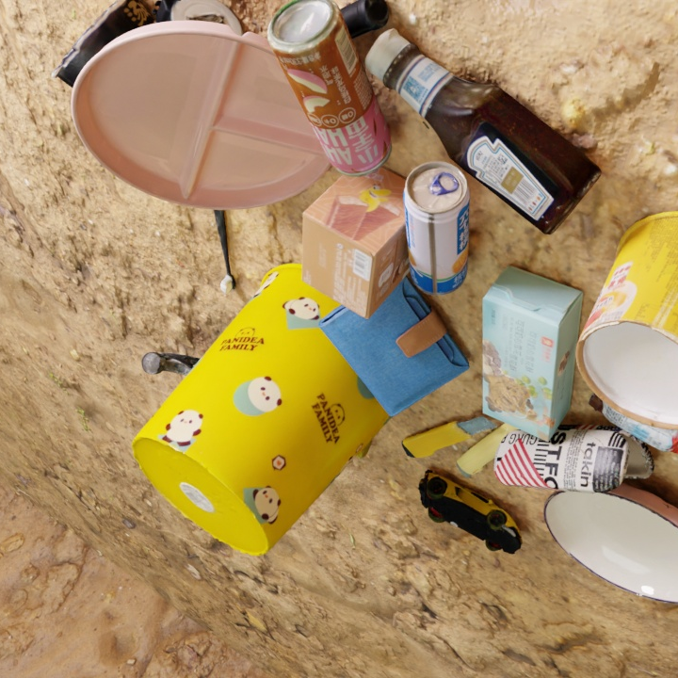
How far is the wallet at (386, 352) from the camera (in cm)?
88.6
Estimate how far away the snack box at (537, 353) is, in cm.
80.6
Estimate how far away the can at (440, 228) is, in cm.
73.4
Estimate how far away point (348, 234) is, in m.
0.748
